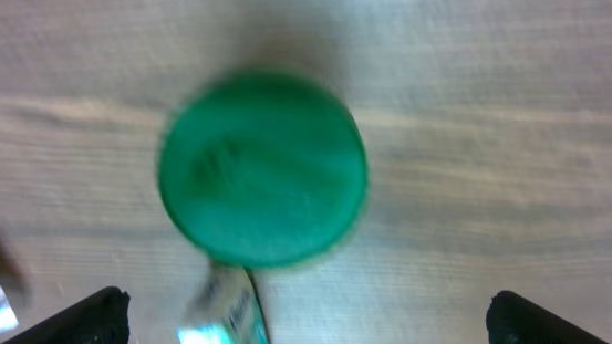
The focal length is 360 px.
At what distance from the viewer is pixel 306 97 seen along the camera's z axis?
0.10 meters

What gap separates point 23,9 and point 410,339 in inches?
11.19

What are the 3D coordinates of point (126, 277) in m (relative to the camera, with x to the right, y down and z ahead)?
(-0.110, 0.064, 0.221)

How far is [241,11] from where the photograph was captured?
0.17 m

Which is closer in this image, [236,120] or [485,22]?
[236,120]

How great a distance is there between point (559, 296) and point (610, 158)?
95 mm

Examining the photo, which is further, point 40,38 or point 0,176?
point 0,176

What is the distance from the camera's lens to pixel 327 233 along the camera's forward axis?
0.12m

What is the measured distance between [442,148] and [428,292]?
3.74 inches

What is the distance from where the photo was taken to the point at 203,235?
0.12 metres

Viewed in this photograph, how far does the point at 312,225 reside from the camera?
0.11 m

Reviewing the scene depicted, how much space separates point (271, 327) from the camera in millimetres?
234

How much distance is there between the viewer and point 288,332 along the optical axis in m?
0.23

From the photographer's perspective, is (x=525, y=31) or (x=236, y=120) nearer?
(x=236, y=120)

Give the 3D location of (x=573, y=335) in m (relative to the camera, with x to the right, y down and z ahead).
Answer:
(0.051, 0.031, 0.066)

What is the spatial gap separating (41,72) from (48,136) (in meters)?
0.03

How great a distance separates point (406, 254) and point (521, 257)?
0.07 meters

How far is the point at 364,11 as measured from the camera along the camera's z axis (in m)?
0.17

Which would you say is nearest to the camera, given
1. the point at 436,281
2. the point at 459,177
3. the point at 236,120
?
the point at 236,120

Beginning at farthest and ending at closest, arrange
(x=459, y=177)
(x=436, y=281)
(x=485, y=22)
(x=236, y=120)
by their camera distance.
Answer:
1. (x=436, y=281)
2. (x=459, y=177)
3. (x=485, y=22)
4. (x=236, y=120)

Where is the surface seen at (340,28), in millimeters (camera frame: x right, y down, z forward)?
(17, -70, 173)

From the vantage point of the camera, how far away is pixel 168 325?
0.23 meters

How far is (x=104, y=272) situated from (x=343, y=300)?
0.15 m
